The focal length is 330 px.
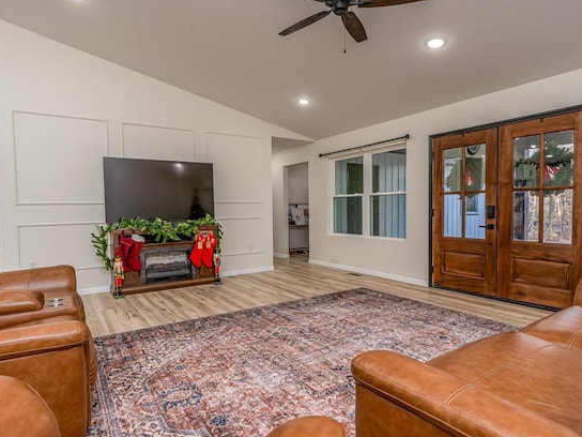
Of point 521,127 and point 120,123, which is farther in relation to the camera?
point 120,123

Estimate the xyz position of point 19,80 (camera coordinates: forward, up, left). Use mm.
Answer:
(3954, 1717, 3390)

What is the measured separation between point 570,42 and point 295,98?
3029mm

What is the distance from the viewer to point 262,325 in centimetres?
312

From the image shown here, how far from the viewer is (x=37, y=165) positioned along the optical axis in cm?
413

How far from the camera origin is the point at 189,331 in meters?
2.95

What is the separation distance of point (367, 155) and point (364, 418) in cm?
494

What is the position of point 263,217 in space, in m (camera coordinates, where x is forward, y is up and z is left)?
(6.02, 0.01, 0.51)

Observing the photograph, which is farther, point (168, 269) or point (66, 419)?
point (168, 269)

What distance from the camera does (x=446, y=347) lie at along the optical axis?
261 cm

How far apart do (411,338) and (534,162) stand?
2.45 metres

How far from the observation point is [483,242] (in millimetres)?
4081

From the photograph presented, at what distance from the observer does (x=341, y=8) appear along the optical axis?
2.40m

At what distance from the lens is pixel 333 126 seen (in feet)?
18.5

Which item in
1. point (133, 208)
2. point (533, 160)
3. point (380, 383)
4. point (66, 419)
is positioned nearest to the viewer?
point (380, 383)

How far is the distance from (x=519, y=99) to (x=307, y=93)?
8.26 feet

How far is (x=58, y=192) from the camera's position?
426cm

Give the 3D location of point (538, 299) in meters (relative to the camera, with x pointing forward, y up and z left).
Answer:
(3.63, -0.87, -2.65)

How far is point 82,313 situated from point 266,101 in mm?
3911

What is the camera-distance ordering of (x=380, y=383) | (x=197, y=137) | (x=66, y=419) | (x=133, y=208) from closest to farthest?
(x=380, y=383), (x=66, y=419), (x=133, y=208), (x=197, y=137)

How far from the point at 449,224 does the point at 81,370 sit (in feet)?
14.1

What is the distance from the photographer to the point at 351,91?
4.41m

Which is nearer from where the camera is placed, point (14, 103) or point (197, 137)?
point (14, 103)
